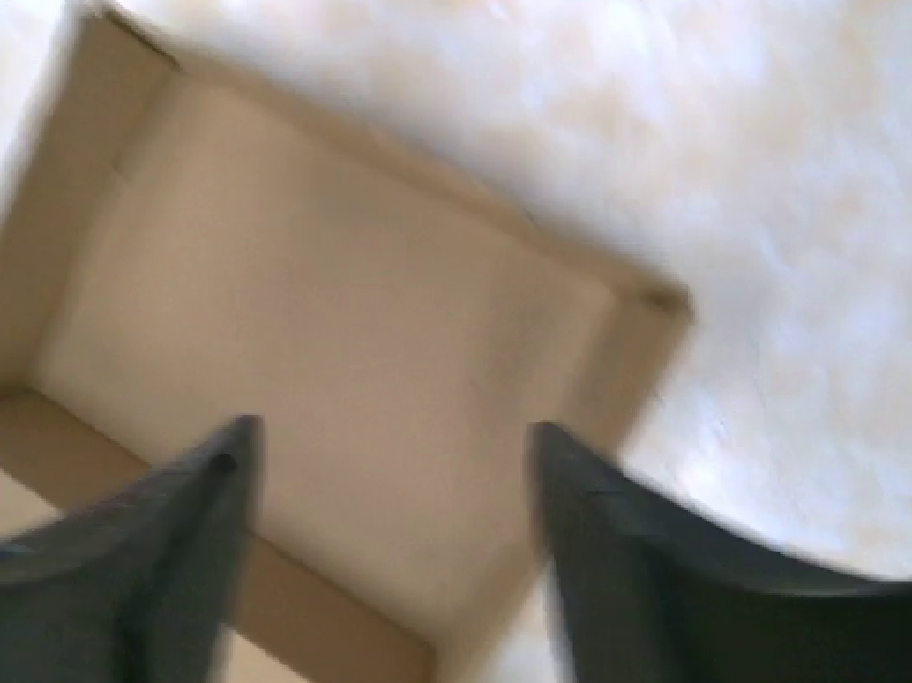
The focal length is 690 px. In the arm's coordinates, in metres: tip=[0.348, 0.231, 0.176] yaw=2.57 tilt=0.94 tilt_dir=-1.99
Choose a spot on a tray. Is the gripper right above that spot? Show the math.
Tray: at (318, 323)
Going straight down, the gripper lands at: (466, 411)
Error right in the picture ≈ -0.067 m
Error up in the picture ≈ 0.039 m
Picture right, in the arm's axes = (cos(yaw), sin(yaw)) = (cos(2.57), sin(2.57)) = (-0.841, 0.541)
Picture up, in the arm's axes = (-sin(yaw), cos(yaw)) = (-0.541, -0.841)
Move = error right × picture right + error up × picture up = -0.067 × (-0.841, 0.541) + 0.039 × (-0.541, -0.841) = (0.035, -0.069) m
Goal = tip + move = (0.348, 0.231) + (0.035, -0.069) = (0.383, 0.162) m
Distance to move = √(0.035² + (-0.069)²) = 0.077 m
Lined up (within 0.02 m)? 0.077 ≥ 0.02, so no
